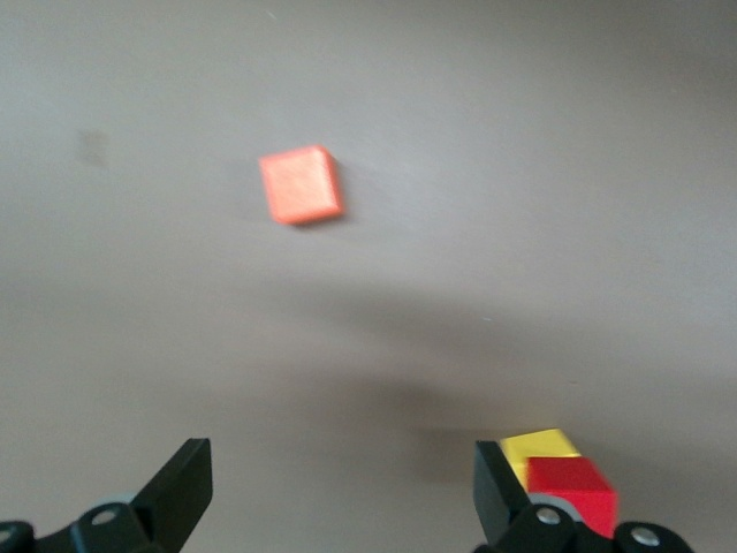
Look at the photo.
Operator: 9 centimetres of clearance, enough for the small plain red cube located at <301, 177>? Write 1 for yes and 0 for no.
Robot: 1
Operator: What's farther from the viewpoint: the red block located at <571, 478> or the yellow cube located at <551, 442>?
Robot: The yellow cube.
